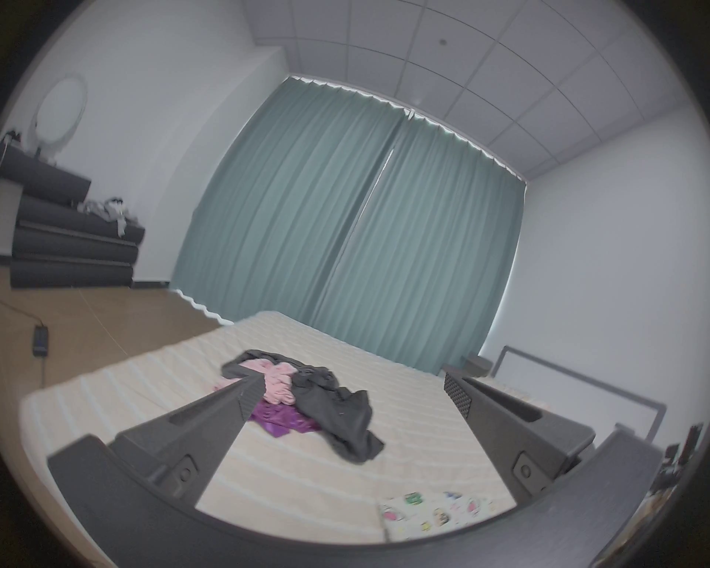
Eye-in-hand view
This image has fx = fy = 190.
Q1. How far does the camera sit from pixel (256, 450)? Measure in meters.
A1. 0.299

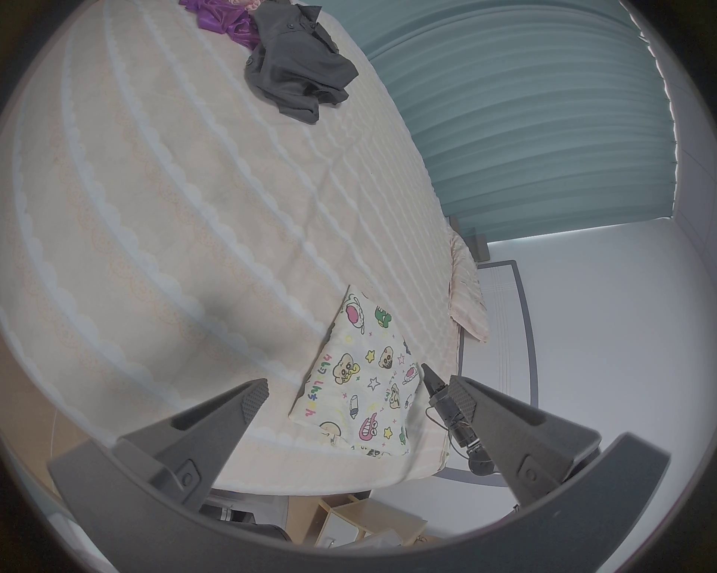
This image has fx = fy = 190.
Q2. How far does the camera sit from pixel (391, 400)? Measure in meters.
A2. 0.317

